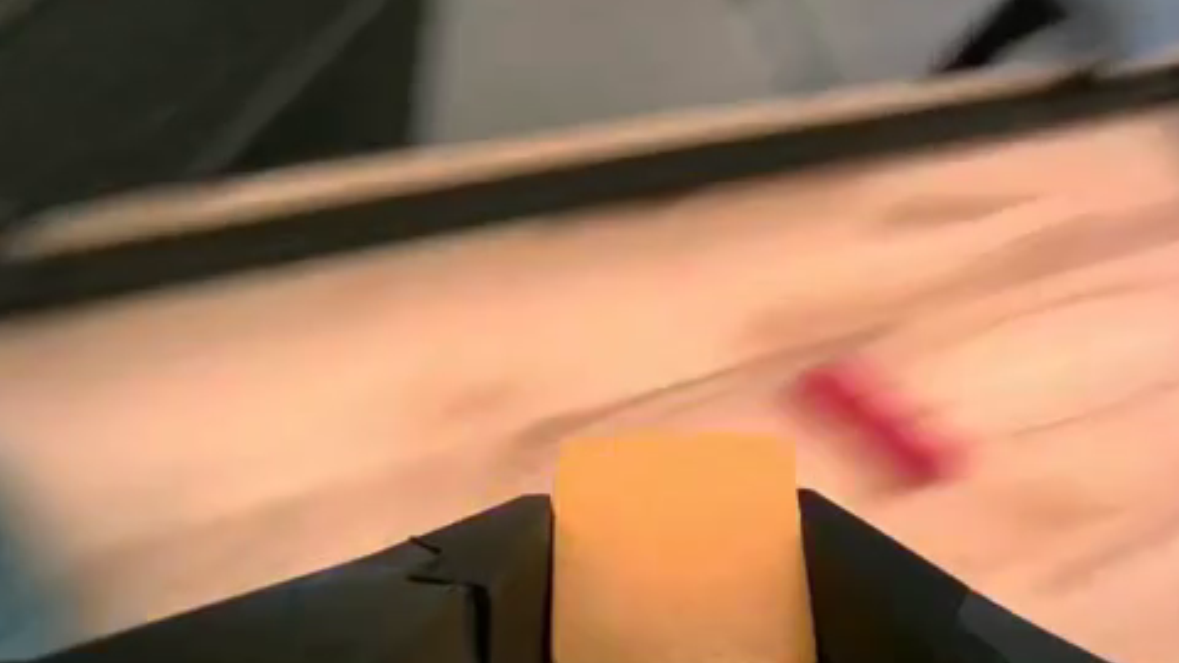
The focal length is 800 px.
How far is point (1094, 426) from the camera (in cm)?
42.0
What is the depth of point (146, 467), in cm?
29.2
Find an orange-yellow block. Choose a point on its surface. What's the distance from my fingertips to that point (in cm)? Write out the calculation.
Where the fingertips would meet: pixel (661, 535), depth ≈ 11.0 cm
Orange-yellow block: pixel (681, 585), depth ≈ 8.7 cm
Ahead = object depth − fingertip depth = 8.7 − 11.0 = -2.3 cm
Right of the fingertips ≈ 0.0 cm
Down from the fingertips ≈ 0.2 cm
Distance = √(ahead² + right² + down²) = √((-2.3)² + 0.0² + 0.2²) = 2.3 cm
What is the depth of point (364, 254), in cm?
34.6
